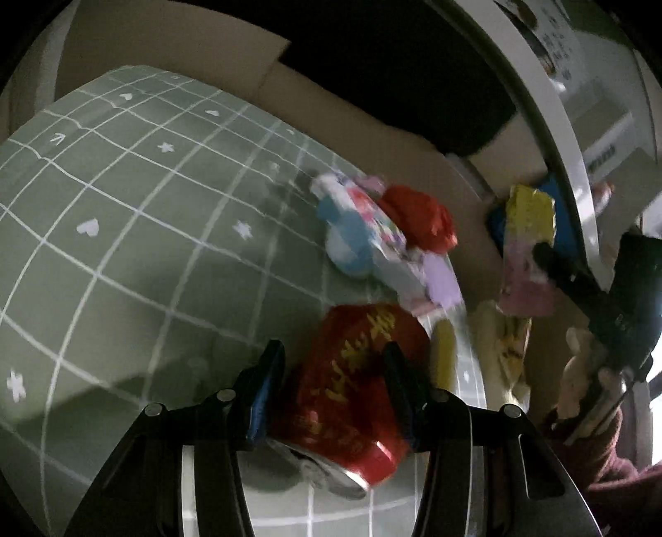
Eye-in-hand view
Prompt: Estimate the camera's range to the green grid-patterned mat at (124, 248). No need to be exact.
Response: 0.10 metres.

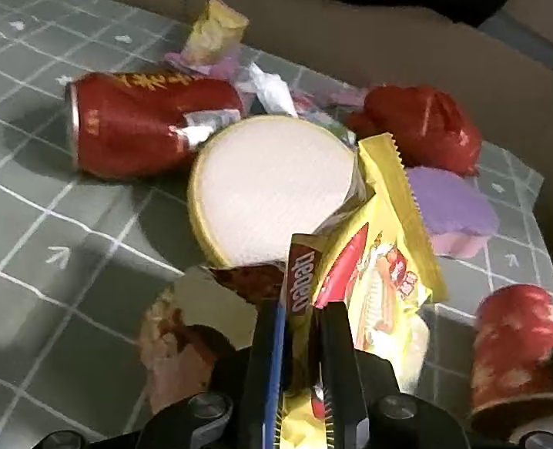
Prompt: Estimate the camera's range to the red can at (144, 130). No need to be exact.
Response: 0.25 metres.

